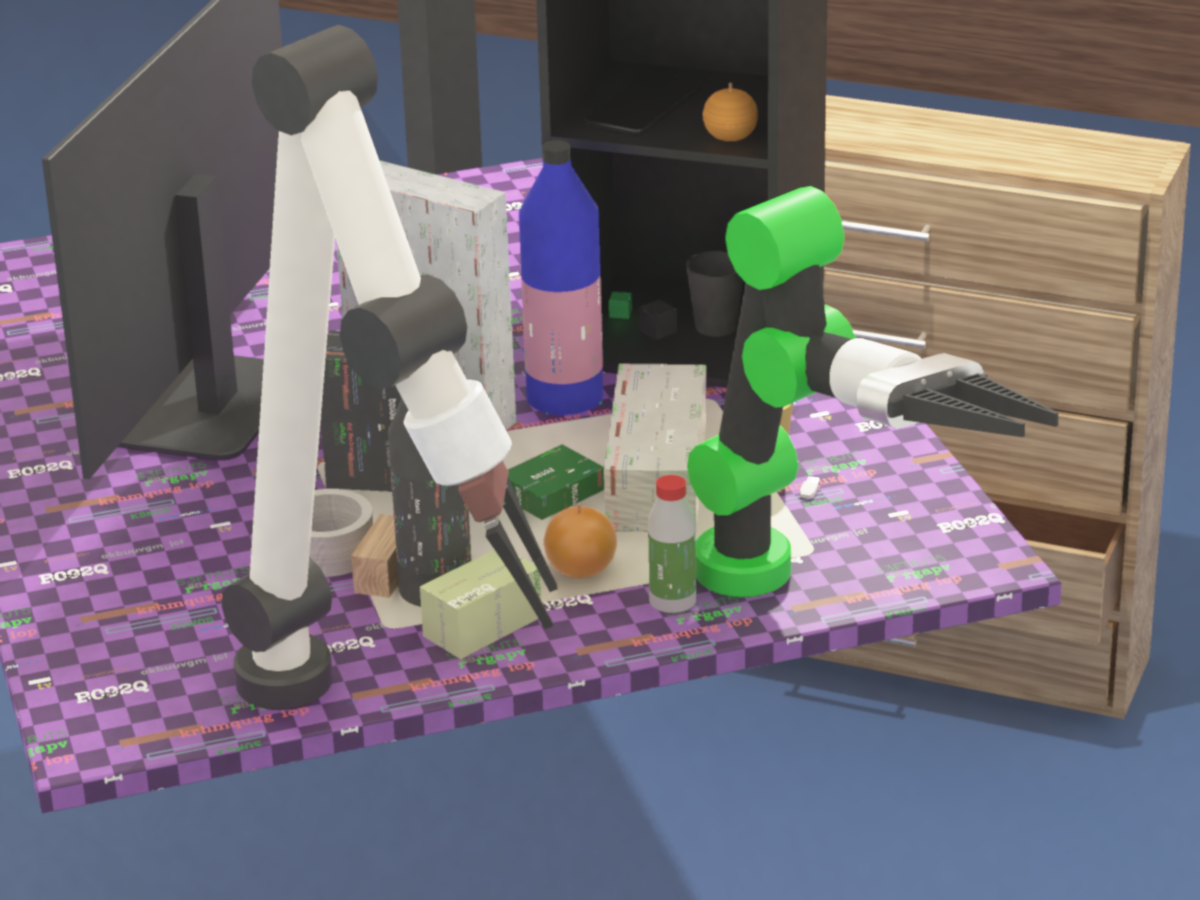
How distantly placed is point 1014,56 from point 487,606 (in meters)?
3.647

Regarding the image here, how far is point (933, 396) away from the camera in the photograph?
2735mm

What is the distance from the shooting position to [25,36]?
6873mm

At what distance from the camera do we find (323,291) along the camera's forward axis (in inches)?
105.09

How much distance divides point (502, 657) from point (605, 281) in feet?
2.556

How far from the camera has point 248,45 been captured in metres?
3.430

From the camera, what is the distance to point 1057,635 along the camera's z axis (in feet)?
14.194

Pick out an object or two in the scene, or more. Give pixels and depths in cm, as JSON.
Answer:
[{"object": "bottle", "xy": [672, 547], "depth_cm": 301.5}, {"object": "monitor", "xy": [168, 243], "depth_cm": 328.3}]

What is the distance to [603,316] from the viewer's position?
3.591 m

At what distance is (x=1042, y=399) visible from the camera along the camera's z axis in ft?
13.984

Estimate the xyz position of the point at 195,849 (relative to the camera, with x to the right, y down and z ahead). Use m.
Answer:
(-0.568, 0.561, 4.255)

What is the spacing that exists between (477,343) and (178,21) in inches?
150.62

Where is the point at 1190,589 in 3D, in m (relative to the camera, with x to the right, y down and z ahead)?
(0.930, 0.220, 4.768)

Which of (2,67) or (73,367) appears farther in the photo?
(2,67)

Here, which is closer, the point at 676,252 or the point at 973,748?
the point at 676,252

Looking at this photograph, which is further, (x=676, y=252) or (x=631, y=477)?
(x=676, y=252)

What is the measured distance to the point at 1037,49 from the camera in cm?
633.4

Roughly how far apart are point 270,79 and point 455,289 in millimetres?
765
